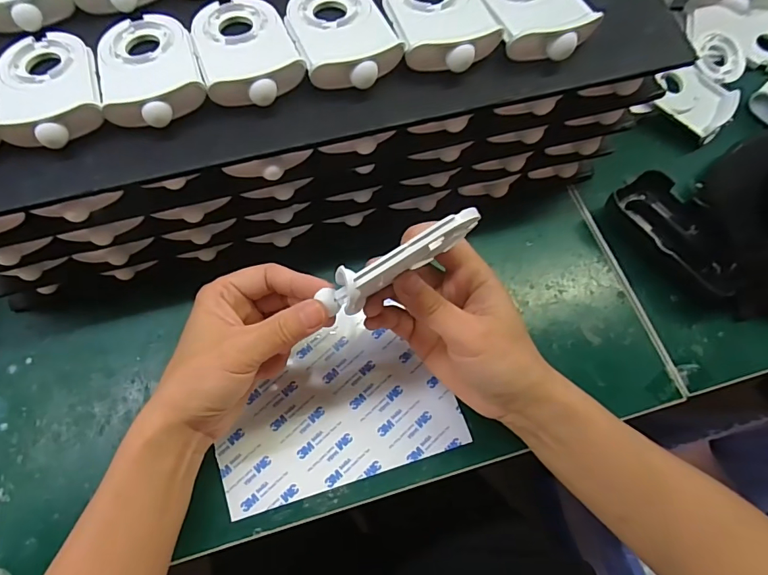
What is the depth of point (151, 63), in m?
0.257
